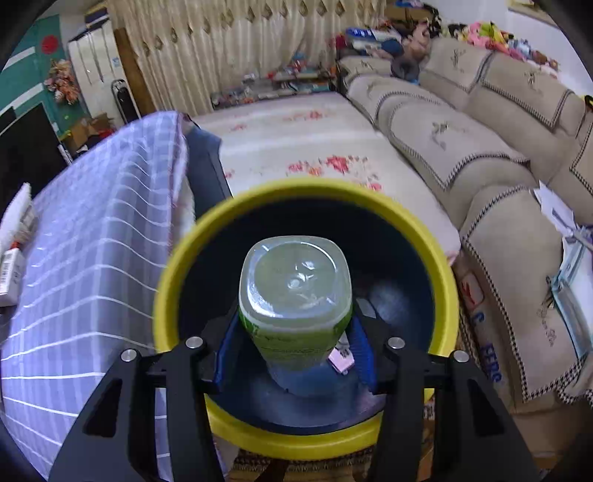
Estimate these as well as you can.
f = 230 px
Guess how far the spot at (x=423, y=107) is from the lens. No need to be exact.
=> 85 centimeters
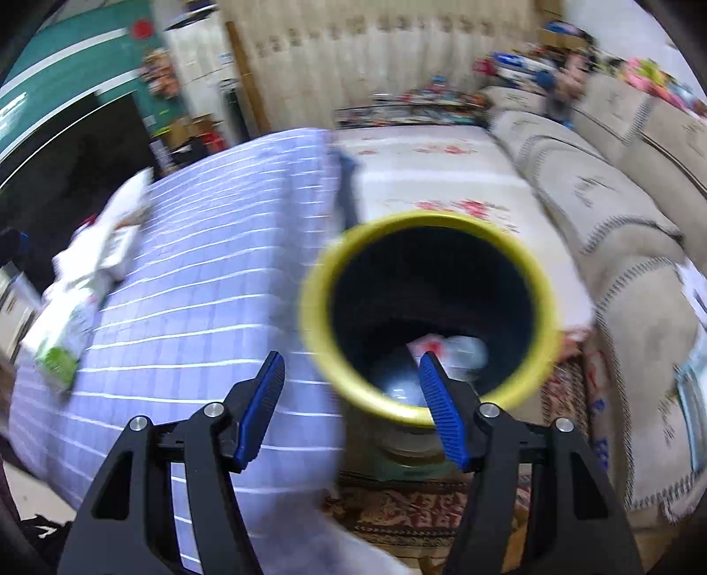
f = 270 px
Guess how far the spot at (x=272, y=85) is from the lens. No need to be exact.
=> 207 centimeters
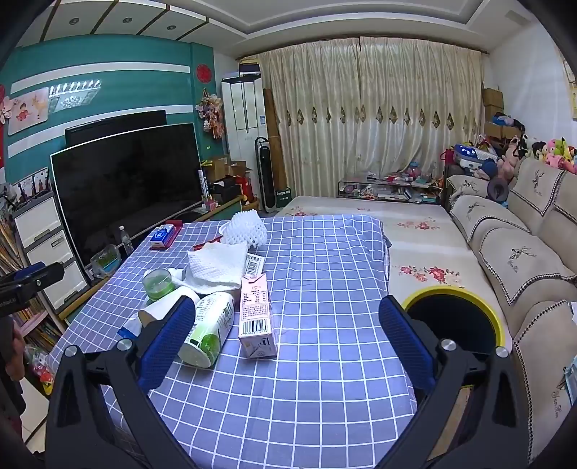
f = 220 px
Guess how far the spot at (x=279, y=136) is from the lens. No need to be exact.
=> 283 centimeters
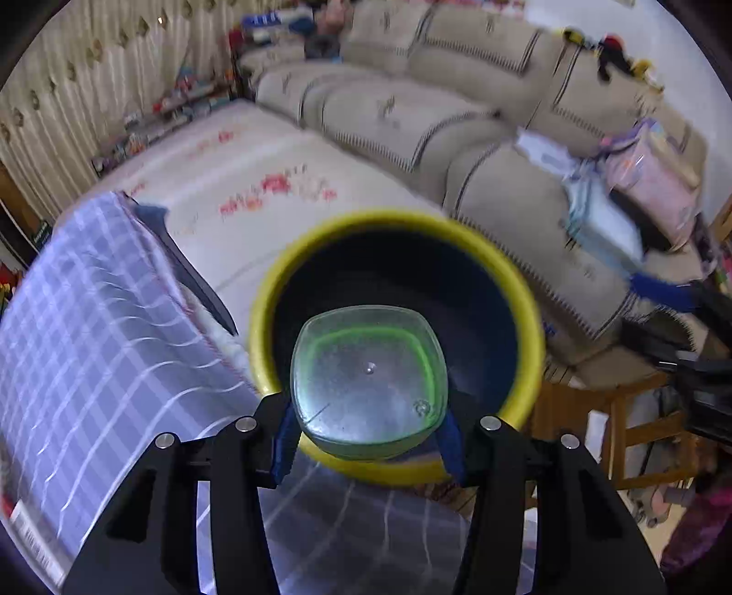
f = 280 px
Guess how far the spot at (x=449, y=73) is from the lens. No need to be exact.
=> 98 centimeters
